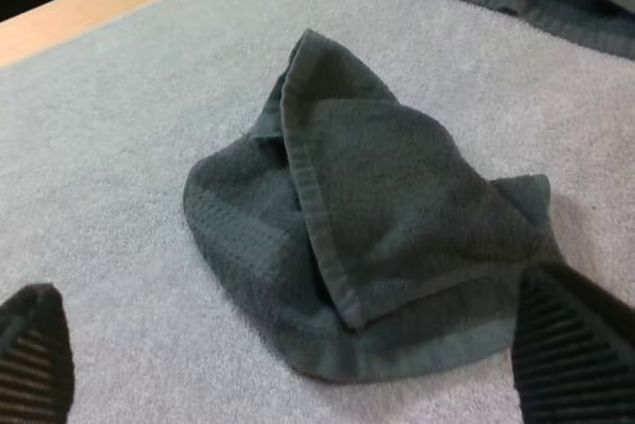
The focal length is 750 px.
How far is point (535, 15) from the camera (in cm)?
53.5
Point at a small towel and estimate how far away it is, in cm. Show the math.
Position in the image: (345, 223)
Edges: (285, 358), (436, 122)
Apparent size = √((436 - 285)² + (358 - 122)²) = 280 px
Actual size ≈ 15.4 cm
Depth = focal length × actual size / apparent size = 750 × 15.4 / 280 = 41.2 cm
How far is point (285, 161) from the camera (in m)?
0.446
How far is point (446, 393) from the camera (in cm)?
39.0
